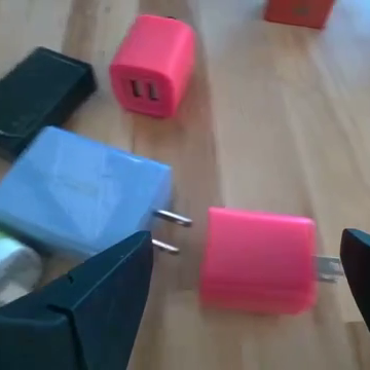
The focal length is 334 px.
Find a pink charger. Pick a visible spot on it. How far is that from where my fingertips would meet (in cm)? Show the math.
Where the fingertips would meet: pixel (254, 242), depth ≈ 10.9 cm
Pink charger: pixel (258, 258), depth ≈ 11.8 cm
Ahead = object depth - fingertip depth = 11.8 - 10.9 = 0.9 cm
Right of the fingertips ≈ 0.2 cm
Down from the fingertips ≈ 0.7 cm
Straight-line distance = √(ahead² + right² + down²) = √(0.9² + 0.2² + 0.7²) = 1.2 cm
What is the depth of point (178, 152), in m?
0.173
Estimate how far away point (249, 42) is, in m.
0.224
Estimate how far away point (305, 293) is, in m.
0.115
